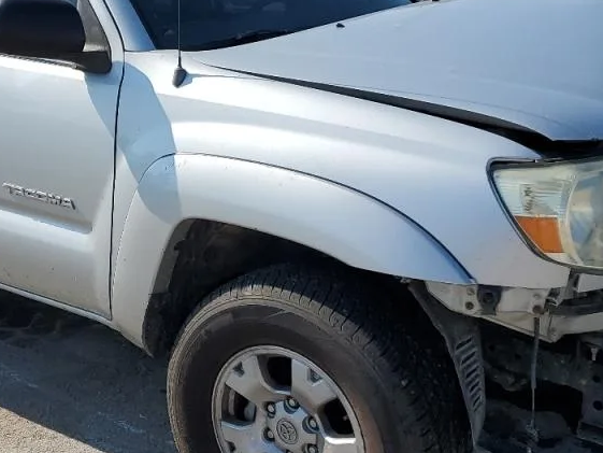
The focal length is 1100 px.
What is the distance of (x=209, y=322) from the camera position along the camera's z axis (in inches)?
123

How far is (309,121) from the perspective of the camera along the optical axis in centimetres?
294

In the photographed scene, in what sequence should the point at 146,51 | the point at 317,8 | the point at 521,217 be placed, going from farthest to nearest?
1. the point at 317,8
2. the point at 146,51
3. the point at 521,217

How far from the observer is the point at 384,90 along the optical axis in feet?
9.64

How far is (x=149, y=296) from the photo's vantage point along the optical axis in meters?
3.35

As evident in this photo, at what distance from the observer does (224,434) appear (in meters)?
3.21

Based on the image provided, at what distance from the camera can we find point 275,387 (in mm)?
3118

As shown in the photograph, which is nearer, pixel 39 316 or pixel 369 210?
pixel 369 210

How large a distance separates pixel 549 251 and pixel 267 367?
86 cm

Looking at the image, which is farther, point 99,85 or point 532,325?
point 99,85

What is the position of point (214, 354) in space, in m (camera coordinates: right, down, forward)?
(-0.25, 0.37, 3.15)

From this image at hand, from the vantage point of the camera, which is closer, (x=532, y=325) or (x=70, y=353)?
(x=532, y=325)

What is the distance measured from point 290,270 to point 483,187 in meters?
0.62

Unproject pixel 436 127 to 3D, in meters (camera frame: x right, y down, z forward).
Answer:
(0.33, -0.25, 2.82)

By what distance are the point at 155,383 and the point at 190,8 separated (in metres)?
1.58

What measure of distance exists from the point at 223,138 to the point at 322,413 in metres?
0.81

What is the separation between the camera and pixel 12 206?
3.68 m

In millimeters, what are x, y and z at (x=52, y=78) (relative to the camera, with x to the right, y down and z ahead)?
(-807, -482, 3495)

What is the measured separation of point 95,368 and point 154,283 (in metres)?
1.33

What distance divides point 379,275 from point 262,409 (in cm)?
52

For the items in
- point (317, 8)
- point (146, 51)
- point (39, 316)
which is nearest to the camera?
point (146, 51)

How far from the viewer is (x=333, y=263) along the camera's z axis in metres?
3.07

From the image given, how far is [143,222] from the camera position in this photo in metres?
3.26
